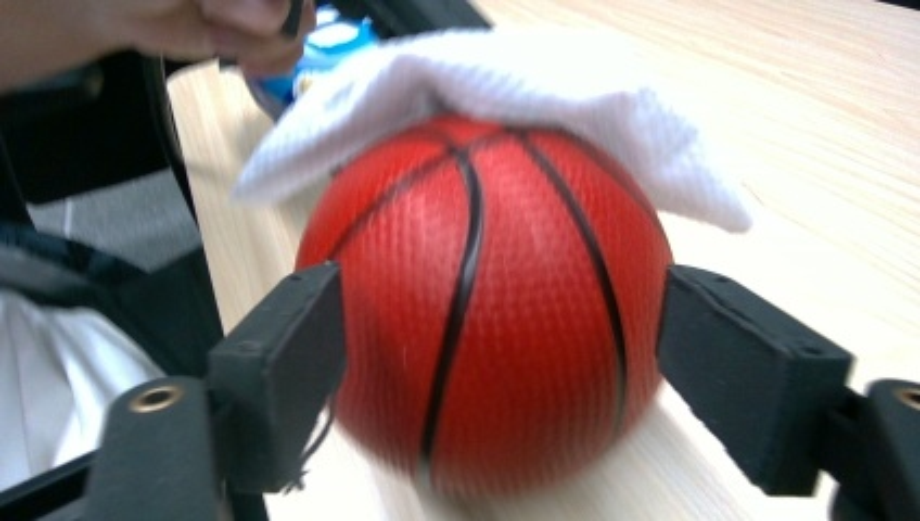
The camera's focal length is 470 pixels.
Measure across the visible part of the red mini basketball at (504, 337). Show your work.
Real size ≈ 10.4 cm
Opposite edges: (447, 116), (542, 484)
Size in pixels = √((542 − 447)² + (484 − 116)²) = 380 px
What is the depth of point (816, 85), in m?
0.34
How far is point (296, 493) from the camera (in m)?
0.19
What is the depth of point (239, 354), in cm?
6.1
